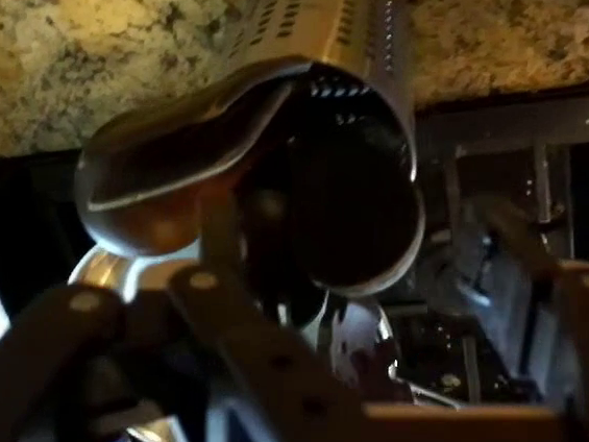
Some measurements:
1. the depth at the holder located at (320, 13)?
roughly 414 mm
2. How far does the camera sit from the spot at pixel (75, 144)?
roughly 617 mm
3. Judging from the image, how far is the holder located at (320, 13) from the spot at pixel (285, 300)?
roughly 157 mm
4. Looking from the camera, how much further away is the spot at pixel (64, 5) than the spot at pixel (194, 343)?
roughly 438 mm
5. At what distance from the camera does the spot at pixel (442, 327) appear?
roughly 650 mm
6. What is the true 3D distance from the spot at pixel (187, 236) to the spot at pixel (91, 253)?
roughly 228 mm
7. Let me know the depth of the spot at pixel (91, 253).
roughly 571 mm
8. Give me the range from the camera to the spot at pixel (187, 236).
roughly 368 mm
